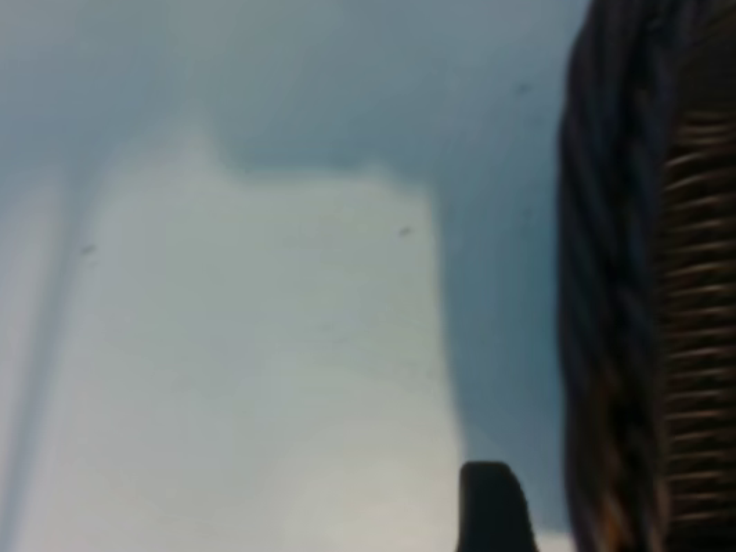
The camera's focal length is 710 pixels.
Question: How far is the spot at pixel 435,258 from where the picture was taken? Answer in a sentence.
Answer: The spot at pixel 435,258 has a depth from the camera of 27.2 cm.

Question: How far is the spot at pixel 544,347 from where the picture was taken? Answer in a sentence.
Answer: The spot at pixel 544,347 has a depth from the camera of 27.7 cm.

Question: How far is the spot at pixel 703,383 from where the picture was taken? Answer in a sentence.
Answer: The spot at pixel 703,383 has a depth from the camera of 27.8 cm.

